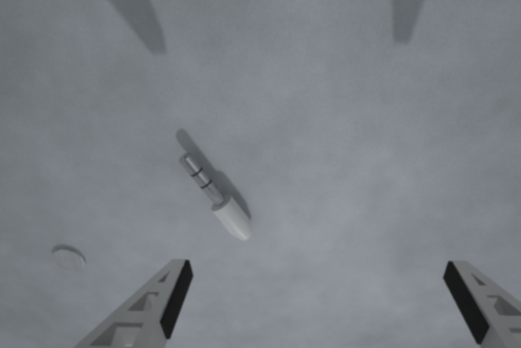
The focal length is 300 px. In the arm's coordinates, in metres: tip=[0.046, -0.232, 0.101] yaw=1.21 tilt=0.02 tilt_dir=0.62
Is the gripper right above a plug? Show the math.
Plug: pixel (221, 202)
Where the gripper would land: (308, 182)
Offset right in the picture ≈ -0.043 m
Offset up in the picture ≈ -0.005 m
Picture right, in the arm's axes = (cos(yaw), sin(yaw)) = (cos(1.21), sin(1.21)) = (0.353, 0.936)
Picture up, in the arm's axes = (-sin(yaw), cos(yaw)) = (-0.936, 0.353)
Move = offset right · picture right + offset up · picture up = -0.043 · (0.353, 0.936) + (-0.005) · (-0.936, 0.353) = (-0.010, -0.042) m
Target = tip + move = (0.046, -0.232) + (-0.010, -0.042) = (0.036, -0.274) m
Distance to move = √((-0.010)² + (-0.042)²) = 0.043 m
Lined up (within 0.02 m)? 0.043 ≥ 0.02, so no
